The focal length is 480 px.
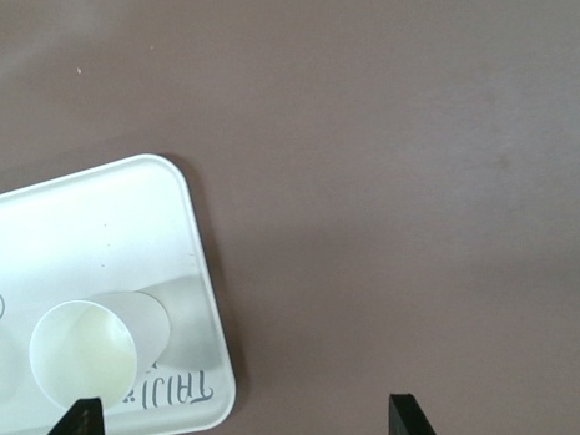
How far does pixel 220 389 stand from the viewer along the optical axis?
37.8 cm

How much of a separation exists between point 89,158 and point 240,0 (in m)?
0.174

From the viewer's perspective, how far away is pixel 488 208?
34.8cm

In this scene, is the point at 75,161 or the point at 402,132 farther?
the point at 75,161

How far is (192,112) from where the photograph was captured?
1.238 ft

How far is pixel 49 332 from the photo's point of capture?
1.068 ft

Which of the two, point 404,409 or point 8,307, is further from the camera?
point 8,307

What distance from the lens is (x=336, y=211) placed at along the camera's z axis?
36.4 cm

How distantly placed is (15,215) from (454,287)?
1.178 feet

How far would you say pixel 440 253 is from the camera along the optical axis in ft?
1.160

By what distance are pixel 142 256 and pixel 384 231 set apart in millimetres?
191

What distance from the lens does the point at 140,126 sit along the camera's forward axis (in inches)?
15.12

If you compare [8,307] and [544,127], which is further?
[8,307]

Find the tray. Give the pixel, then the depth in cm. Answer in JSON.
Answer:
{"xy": [87, 227], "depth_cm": 39.1}

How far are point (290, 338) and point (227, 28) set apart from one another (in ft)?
0.800

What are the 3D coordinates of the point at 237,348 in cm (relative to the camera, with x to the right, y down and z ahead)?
(-4.2, 10.4, 37.9)

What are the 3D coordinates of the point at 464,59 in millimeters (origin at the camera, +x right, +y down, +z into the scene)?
(124, -112, 347)

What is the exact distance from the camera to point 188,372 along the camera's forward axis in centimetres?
38.2
